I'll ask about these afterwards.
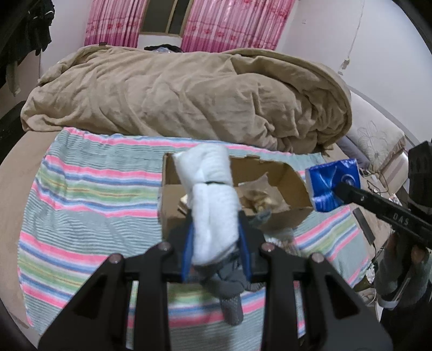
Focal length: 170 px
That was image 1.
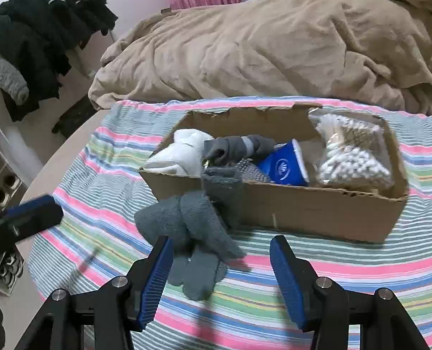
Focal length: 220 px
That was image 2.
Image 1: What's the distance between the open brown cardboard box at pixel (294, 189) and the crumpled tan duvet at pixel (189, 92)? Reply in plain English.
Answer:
Around 33.9 cm, point to point.
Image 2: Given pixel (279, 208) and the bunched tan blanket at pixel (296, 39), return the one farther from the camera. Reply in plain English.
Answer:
Farther: the bunched tan blanket at pixel (296, 39)
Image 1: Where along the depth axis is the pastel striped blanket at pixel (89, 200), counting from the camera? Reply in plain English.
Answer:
That's 23.0 cm.
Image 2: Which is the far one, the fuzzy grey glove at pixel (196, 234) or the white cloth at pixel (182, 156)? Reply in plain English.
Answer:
Farther: the white cloth
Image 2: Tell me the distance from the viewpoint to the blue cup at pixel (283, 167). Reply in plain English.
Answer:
It's roughly 19.6 cm from the lens.
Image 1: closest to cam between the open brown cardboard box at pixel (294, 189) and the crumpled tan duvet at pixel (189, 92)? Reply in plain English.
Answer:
Should be the open brown cardboard box.
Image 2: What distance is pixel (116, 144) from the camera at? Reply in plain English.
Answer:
Close to 41.9 cm.
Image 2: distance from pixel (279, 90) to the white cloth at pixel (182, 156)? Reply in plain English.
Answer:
About 24.0 cm, straight-line.
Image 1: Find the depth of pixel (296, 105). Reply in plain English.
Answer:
About 43.3 cm from the camera.
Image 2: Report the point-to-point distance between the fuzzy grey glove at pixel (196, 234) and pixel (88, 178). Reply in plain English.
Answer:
Somewhere around 30.8 cm.
